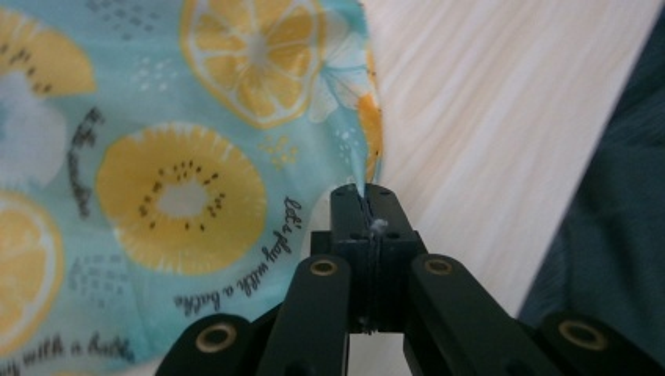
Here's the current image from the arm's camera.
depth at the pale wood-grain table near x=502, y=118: 0.129 m
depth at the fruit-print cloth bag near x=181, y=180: 0.109 m
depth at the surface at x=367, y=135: 0.112 m
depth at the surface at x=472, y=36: 0.138 m
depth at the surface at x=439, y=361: 0.060 m
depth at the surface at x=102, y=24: 0.106 m
